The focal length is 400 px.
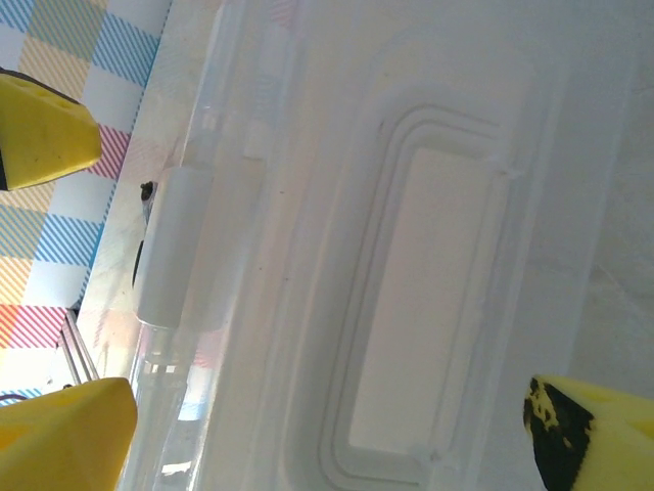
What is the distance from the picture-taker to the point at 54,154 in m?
0.20

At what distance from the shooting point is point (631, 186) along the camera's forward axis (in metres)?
0.17

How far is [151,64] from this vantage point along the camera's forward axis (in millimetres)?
713

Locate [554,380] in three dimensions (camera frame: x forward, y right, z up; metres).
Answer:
(0.085, 0.050, -0.028)

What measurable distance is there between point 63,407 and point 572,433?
97 mm

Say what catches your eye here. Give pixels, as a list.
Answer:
- white rounded bar (170, 251)

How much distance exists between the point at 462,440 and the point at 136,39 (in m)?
0.77

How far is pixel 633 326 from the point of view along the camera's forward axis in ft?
0.55

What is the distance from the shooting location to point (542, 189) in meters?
0.20

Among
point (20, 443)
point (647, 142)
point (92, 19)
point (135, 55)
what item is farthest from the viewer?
point (135, 55)

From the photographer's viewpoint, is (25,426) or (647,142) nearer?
(25,426)

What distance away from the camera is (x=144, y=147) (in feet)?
2.04

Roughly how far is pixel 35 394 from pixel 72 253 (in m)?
0.30

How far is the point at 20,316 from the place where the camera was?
71.7 centimetres

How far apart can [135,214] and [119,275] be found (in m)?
0.10

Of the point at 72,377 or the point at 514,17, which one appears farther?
the point at 72,377

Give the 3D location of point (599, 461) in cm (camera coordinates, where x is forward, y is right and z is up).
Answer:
(6.9, 4.8, -3.7)

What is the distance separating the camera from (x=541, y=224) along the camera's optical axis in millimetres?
197
